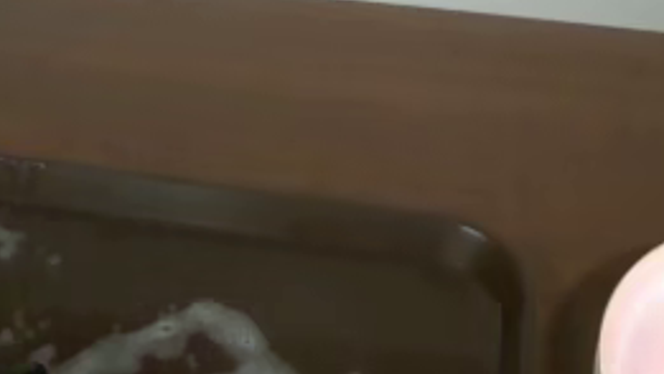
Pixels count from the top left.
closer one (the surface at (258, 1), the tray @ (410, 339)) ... The tray @ (410, 339).
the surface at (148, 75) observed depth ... 529 mm.
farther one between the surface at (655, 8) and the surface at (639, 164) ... The surface at (655, 8).
